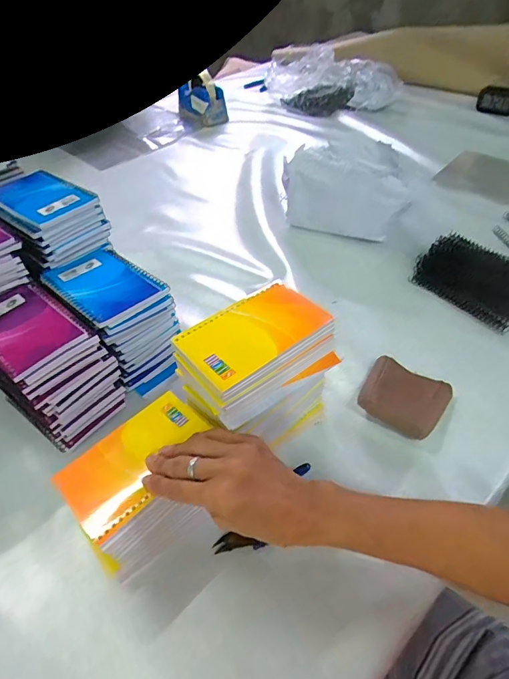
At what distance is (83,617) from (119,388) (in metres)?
0.23

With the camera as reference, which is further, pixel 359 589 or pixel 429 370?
pixel 429 370

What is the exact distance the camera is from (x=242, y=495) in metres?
0.31

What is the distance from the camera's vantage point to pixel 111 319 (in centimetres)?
46.0

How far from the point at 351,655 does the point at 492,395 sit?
317 mm

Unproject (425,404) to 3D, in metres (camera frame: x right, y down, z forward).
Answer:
(0.185, 0.070, 0.463)

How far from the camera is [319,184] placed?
69.7cm

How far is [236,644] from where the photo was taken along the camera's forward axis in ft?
1.11

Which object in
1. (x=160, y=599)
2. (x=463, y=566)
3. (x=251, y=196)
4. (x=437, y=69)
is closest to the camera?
(x=463, y=566)

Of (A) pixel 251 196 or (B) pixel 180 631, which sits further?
(A) pixel 251 196

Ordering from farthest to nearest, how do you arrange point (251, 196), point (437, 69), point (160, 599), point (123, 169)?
1. point (437, 69)
2. point (123, 169)
3. point (251, 196)
4. point (160, 599)

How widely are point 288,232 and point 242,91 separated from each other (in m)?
0.86

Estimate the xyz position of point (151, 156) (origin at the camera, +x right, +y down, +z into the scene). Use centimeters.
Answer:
(-25.2, -44.8, 104.9)

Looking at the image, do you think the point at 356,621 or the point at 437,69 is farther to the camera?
the point at 437,69

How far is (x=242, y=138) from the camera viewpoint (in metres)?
1.11

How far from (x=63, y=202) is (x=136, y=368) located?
222 mm

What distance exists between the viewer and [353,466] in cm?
45.9

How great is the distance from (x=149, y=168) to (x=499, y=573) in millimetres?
1021

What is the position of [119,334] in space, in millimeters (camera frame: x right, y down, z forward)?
(-154, -6, 489)

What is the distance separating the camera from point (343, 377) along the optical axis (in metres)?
0.52

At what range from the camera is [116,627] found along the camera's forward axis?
0.35 meters

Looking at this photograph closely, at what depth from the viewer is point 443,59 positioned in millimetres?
1219

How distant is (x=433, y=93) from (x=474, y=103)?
0.11 meters
